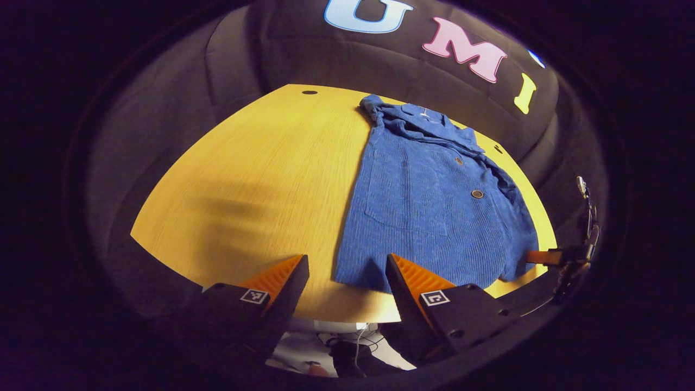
**Question:** Which is closer to the camera if you compare the point at (340, 78) and the yellow wooden table seen at (260, 179)?
**Answer:** The yellow wooden table seen at (260, 179) is closer.

**Question:** If I'm looking through this camera, how far away is the point at (385, 206)? Roughly is fine.
**Answer:** Maybe 21 cm.

**Question:** Please report the distance between the lens and the point at (334, 131). Roughly is fine.
**Answer:** It's 31 cm away.

**Question:** Along the viewing direction, how far away is the point at (222, 247)? Roughly is fine.
**Answer:** Approximately 15 cm.

**Question:** Tell me the distance between the point at (334, 131) and the yellow wooden table seen at (260, 179). Roughly is fine.
**Answer:** Straight line: 18 cm.

**Question:** I want the one farther from the camera, the point at (317, 284) or the point at (235, 294).
**Answer:** The point at (317, 284) is the farther one.

**Question:** What's the range from the camera to the point at (376, 121)? Roughly is fine.
**Answer:** 34 cm or so.

